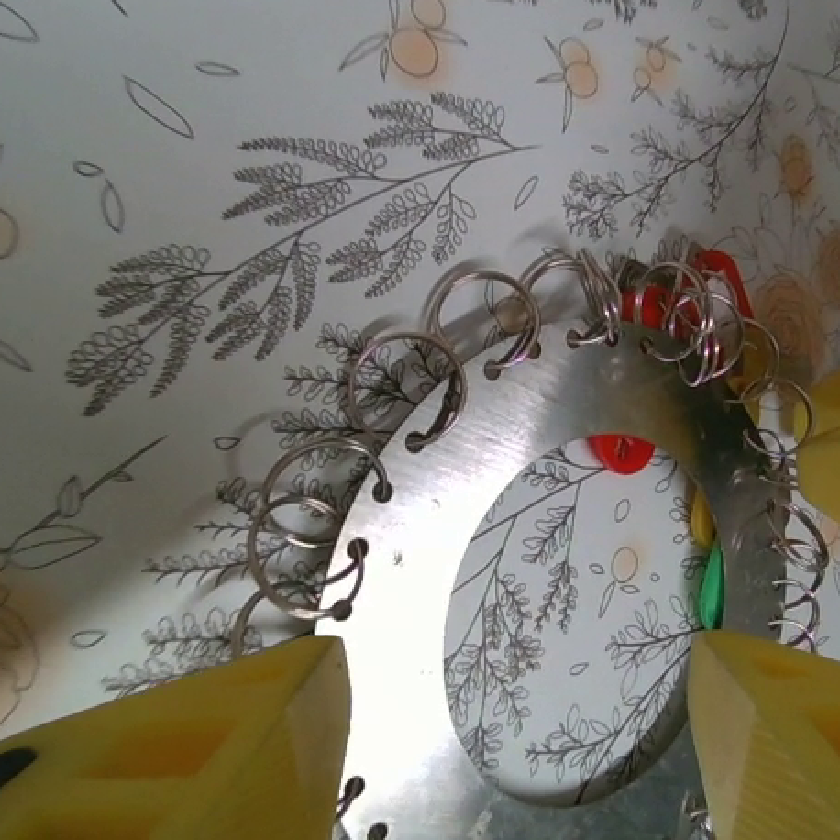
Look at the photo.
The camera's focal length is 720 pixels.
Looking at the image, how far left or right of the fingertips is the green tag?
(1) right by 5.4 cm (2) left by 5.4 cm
1

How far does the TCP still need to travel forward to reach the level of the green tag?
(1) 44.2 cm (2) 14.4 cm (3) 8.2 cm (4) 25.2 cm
3

